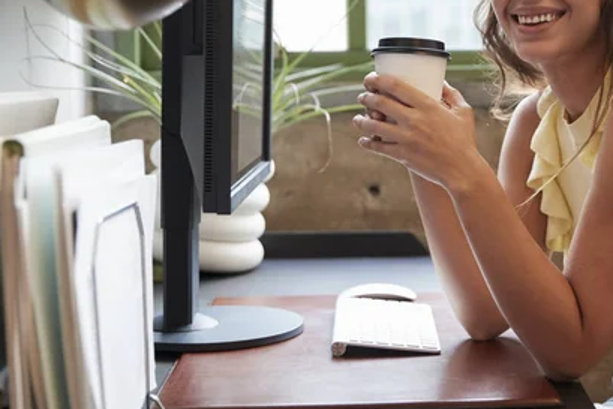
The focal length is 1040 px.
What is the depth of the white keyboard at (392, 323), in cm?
132.0
